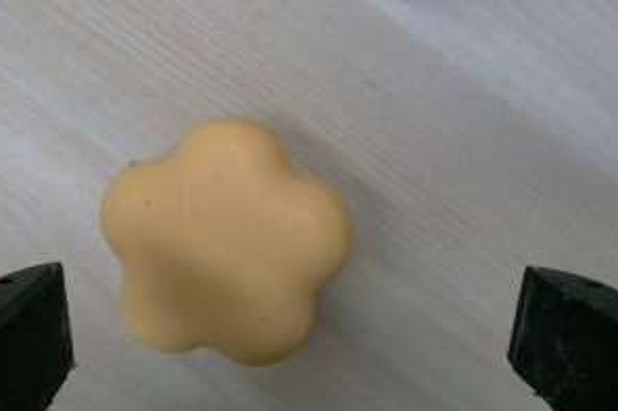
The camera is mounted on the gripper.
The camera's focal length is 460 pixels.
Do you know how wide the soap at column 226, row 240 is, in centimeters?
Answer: Around 6.2 centimeters, I'd say.
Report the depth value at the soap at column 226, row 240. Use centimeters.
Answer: Estimated at 10.9 centimeters.
